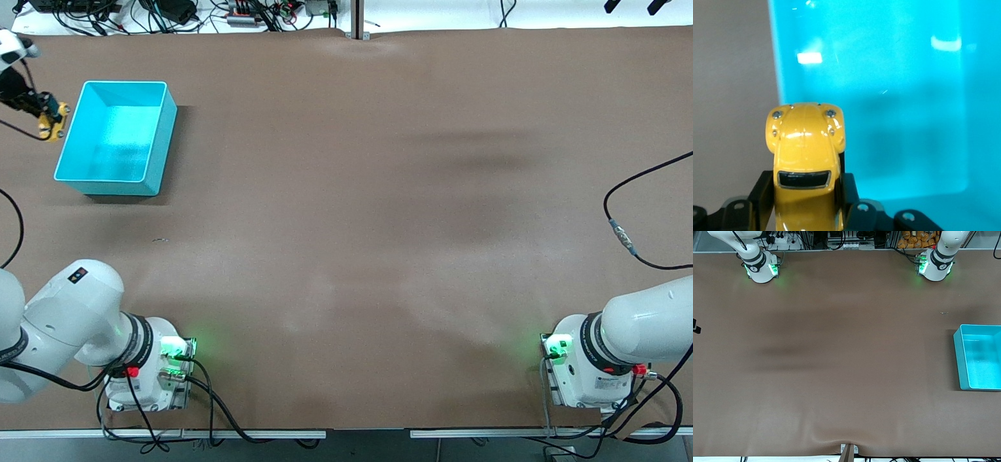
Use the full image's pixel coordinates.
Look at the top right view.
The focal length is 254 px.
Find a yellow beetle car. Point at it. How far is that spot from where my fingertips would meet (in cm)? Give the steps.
Where the fingertips would meet: pixel (807, 195), depth ≈ 16.4 cm
Yellow beetle car: pixel (804, 174), depth ≈ 13.9 cm
Forward = object depth − fingertip depth = 13.9 − 16.4 = -2.5 cm
Right of the fingertips ≈ 0.0 cm
Down from the fingertips ≈ -2.1 cm
Total distance = √(forward² + right² + down²) = √((-2.5)² + 0.0² + (-2.1)²) = 3.3 cm
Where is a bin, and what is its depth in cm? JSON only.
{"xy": [777, 58], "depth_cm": 23.9}
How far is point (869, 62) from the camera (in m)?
0.339
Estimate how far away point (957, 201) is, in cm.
33.2
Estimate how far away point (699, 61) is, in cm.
33.9
